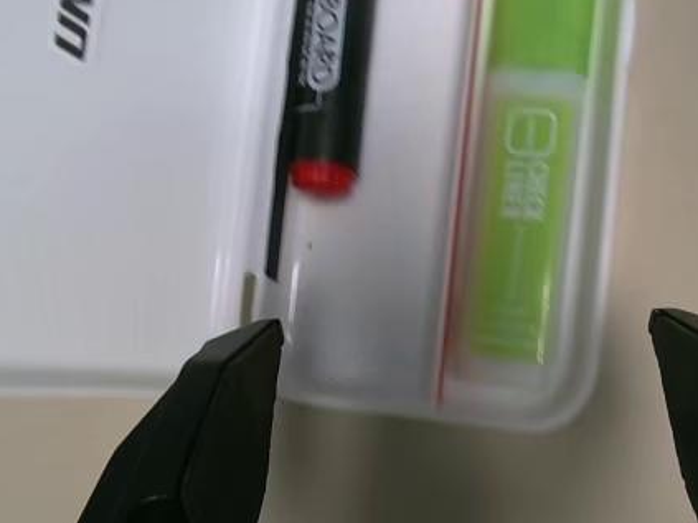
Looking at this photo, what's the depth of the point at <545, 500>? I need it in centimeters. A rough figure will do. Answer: about 16 cm
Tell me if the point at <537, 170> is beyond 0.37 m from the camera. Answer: no
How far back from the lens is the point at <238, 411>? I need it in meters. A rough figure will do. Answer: about 0.10 m
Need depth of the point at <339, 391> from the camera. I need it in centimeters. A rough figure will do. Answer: about 17 cm
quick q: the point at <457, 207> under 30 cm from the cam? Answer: yes
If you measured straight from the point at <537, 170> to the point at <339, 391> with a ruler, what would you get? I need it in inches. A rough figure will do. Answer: about 3 in
